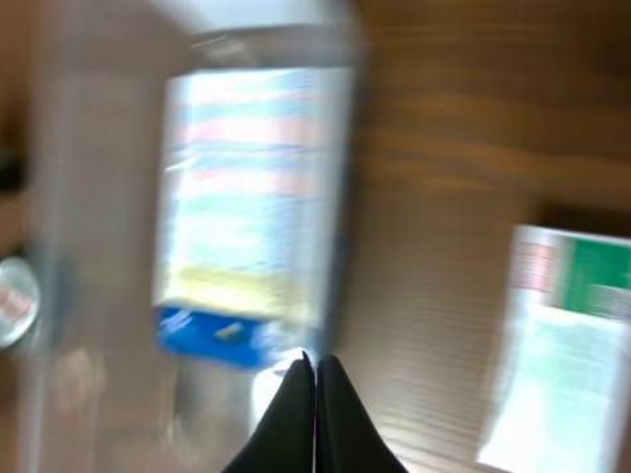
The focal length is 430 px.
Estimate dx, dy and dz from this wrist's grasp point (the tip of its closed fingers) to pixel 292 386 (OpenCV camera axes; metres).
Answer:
(-0.004, -0.006, -0.014)

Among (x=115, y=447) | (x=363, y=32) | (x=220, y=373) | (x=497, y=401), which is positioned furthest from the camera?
(x=115, y=447)

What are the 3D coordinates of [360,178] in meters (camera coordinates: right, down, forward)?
(0.027, -0.035, 0.252)

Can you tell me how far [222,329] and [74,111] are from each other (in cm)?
21.8

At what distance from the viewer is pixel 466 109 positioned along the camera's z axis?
0.231 meters

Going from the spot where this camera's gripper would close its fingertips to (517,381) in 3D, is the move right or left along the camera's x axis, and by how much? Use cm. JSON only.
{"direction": "right", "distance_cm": 9.8}

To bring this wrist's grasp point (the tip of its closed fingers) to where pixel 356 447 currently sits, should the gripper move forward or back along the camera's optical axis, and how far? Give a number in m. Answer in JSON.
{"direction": "back", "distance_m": 0.034}

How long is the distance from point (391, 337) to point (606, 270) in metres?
0.113

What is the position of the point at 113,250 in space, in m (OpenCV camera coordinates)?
(-0.151, 0.010, 0.318)

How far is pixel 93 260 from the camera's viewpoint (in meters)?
0.325

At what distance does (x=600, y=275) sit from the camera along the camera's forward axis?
0.190 meters

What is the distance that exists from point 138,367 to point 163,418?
4.1 centimetres

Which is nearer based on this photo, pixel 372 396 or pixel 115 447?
pixel 372 396

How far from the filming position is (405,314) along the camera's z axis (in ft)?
0.804

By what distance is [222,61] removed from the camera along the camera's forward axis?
0.282m

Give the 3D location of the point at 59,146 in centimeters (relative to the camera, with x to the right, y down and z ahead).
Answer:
(-20.2, -7.1, 33.4)

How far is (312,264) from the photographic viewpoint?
0.828 ft

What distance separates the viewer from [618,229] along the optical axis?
208mm

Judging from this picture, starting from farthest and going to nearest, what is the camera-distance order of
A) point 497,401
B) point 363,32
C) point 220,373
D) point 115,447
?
point 115,447, point 220,373, point 363,32, point 497,401

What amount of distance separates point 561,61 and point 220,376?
0.900ft

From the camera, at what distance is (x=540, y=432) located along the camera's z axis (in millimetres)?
204

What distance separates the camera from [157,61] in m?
0.300

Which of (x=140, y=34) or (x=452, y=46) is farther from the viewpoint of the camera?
(x=140, y=34)

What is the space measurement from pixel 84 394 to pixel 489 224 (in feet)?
1.052

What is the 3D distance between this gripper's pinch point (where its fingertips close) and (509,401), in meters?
0.159

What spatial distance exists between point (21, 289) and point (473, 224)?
12.65 inches
